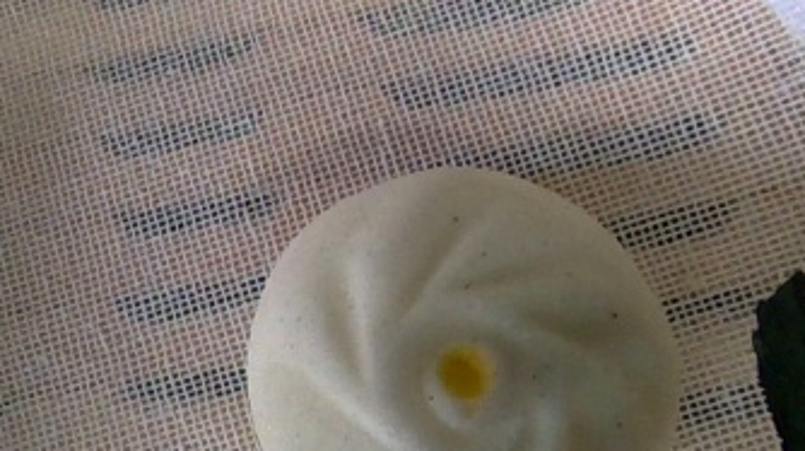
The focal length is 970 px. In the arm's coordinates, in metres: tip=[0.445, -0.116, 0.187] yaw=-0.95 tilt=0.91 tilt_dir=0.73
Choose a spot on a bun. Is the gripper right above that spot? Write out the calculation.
Bun: at (466, 387)
Going straight down, the gripper lands at: (349, 361)
Gap right in the picture ~ 0.013 m
Gap up in the picture ~ -0.003 m
Picture right, in the arm's axes = (cos(yaw), sin(yaw)) = (cos(-0.95), sin(-0.95)) = (0.582, -0.813)
Picture up, in the arm's axes = (-sin(yaw), cos(yaw)) = (0.813, 0.582)
Move = gap right * picture right + gap up * picture up = 0.013 * (0.582, -0.813) + (-0.003) * (0.813, 0.582) = (0.005, -0.012) m
Goal = tip + move = (0.445, -0.116) + (0.005, -0.012) = (0.450, -0.128) m
Length of the move = sqrt(0.005**2 + (-0.012)**2) = 0.013 m
Lined up (within 0.02 m)? 0.013 < 0.02, so yes
